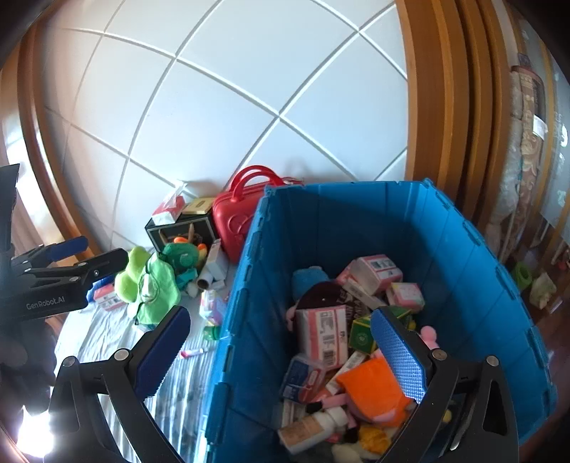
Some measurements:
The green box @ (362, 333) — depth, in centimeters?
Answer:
33.1
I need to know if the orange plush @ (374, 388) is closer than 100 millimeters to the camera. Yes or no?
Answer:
no
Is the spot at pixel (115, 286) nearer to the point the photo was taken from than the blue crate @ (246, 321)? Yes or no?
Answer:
no
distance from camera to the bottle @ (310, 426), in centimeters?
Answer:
23.6
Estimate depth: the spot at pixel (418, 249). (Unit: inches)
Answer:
18.9
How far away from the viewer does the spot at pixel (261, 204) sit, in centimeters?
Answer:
41.9
